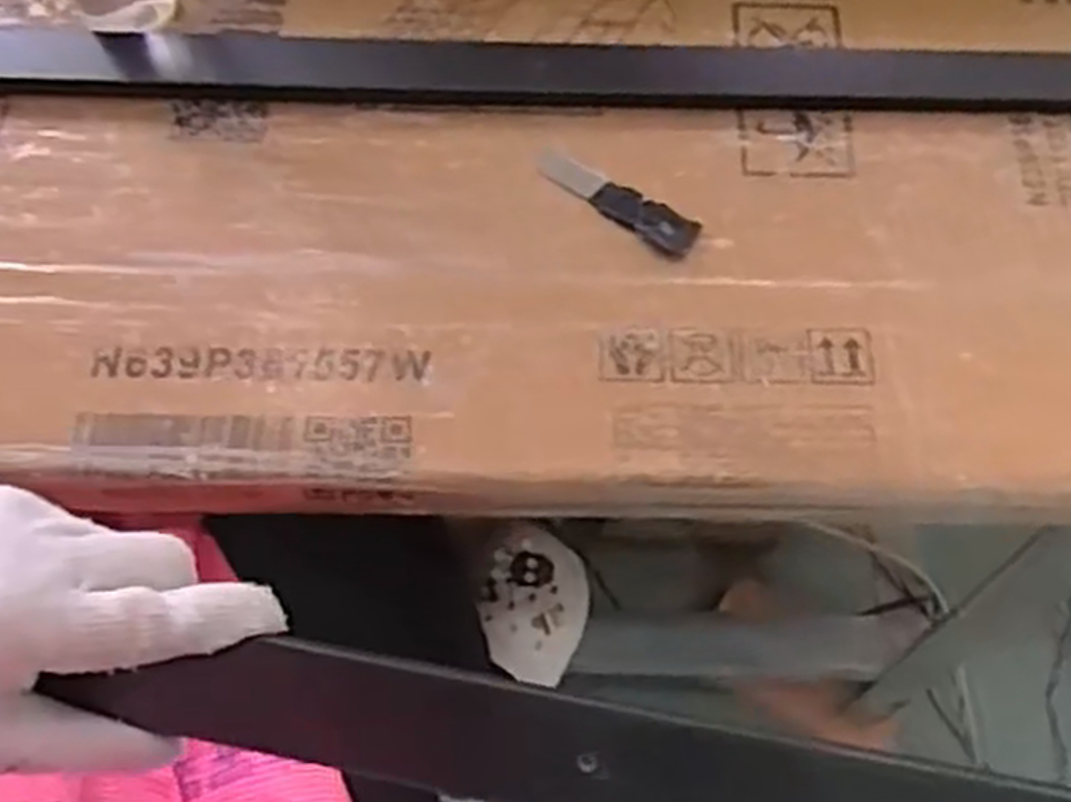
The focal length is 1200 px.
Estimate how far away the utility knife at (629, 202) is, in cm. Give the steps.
Edges: (541, 161), (693, 247)
Actual size parallel to the image plane: about 9.4 cm
Size in the image = sqrt((693 - 541)^2 + (247 - 161)^2) = 175 px
Distance from the camera = focal length * actual size / size in the image = 1200 * 9.4 / 175 = 64.5 cm
